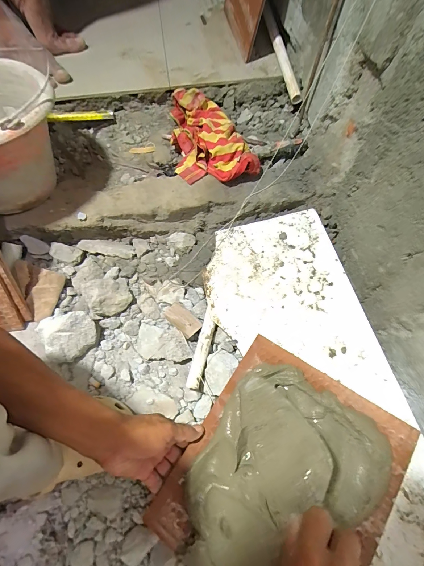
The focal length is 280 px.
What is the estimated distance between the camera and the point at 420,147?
0.339 metres

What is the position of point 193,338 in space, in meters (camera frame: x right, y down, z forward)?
(-0.034, 0.101, 0.501)

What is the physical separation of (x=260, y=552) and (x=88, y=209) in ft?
1.900

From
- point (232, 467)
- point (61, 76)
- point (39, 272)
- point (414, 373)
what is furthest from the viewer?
point (61, 76)

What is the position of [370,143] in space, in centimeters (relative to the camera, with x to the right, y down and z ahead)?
(24.1, -21.3, 41.9)

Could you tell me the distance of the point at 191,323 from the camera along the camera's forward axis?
1.621ft

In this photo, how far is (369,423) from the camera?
1.215 feet

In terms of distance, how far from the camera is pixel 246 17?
2.015ft

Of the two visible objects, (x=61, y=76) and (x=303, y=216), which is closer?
(x=303, y=216)

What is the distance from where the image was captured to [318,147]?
1.829 ft

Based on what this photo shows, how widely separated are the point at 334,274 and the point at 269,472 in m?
0.323

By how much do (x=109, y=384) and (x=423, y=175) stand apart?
1.844 ft

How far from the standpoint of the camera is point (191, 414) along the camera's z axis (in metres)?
0.461

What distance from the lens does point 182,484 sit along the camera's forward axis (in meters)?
0.376

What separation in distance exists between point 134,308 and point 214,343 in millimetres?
170

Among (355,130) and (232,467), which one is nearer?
(232,467)

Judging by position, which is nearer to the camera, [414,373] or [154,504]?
[154,504]

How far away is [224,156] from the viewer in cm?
53.4

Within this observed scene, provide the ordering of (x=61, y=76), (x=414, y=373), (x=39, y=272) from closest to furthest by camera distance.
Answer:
(x=414, y=373) < (x=39, y=272) < (x=61, y=76)

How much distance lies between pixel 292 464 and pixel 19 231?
0.593 metres

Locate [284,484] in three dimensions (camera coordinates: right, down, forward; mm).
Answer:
(86, 240, 328)

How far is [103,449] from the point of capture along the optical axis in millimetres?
325
